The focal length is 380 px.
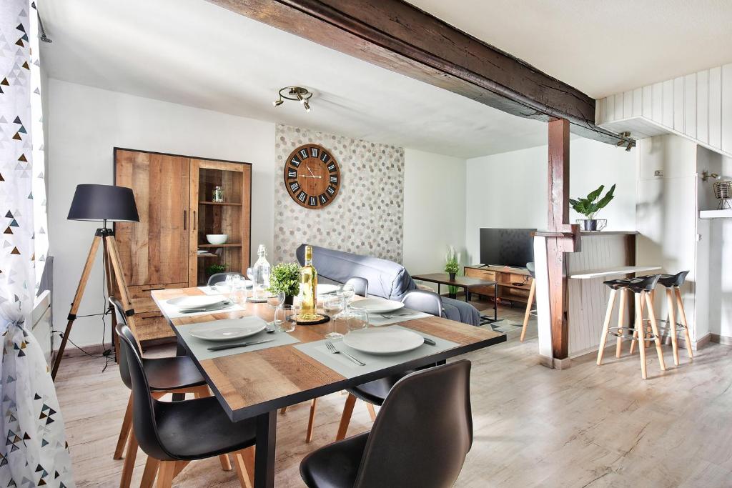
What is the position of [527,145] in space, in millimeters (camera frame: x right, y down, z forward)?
(2348, -1430, 5531)

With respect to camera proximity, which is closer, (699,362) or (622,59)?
(622,59)

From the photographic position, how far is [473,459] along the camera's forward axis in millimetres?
1905

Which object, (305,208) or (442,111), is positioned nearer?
(442,111)

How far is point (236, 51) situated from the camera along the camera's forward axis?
2705 millimetres

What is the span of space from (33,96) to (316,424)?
89.6 inches

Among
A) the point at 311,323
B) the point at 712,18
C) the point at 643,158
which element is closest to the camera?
the point at 311,323

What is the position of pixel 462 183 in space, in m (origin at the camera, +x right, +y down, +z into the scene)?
(1.69, -1.06, 6.64)

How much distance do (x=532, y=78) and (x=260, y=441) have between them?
297 cm

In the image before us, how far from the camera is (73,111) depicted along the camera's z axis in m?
3.40

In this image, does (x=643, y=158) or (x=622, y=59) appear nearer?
(x=622, y=59)

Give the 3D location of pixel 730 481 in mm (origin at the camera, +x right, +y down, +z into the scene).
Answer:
(1657, 1078, 1732)

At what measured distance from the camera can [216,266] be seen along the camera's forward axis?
3.89 metres

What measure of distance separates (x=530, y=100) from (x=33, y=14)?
309 centimetres

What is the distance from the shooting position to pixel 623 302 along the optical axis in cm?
366

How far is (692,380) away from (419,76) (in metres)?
3.03

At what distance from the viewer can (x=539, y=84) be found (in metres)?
2.92

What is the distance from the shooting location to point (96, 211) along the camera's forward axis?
9.20 ft

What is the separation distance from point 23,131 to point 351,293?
1.35m

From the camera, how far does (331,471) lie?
1084 mm

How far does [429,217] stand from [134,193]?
4180 millimetres

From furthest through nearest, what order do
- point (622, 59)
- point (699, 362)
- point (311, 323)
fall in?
1. point (699, 362)
2. point (622, 59)
3. point (311, 323)

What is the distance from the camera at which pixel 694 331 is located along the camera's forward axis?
364cm
